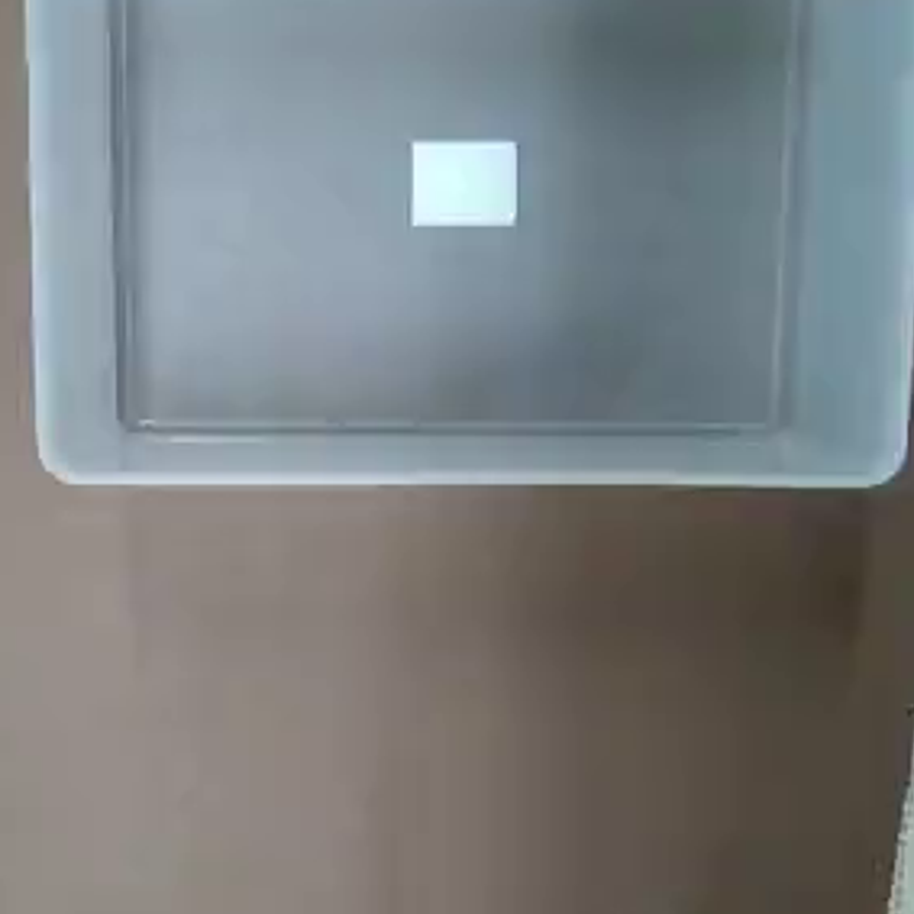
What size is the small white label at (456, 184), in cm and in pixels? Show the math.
Physical size ≈ 4.5 cm
Endpoints: (411, 184), (515, 184)
Size in the image = 515 − 411 = 104 px
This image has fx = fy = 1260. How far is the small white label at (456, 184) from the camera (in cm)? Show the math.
Distance from the camera = focal length × physical size / size in the image = 1260 × 4.5 / 104 = 54.5 cm
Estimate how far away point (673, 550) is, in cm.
57.0
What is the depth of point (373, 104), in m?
0.547
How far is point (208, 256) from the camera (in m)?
0.557
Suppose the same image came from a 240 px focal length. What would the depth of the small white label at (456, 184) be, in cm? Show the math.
Distance from the camera = focal length × physical size / size in the image = 240 × 4.5 / 104 = 10.4 cm
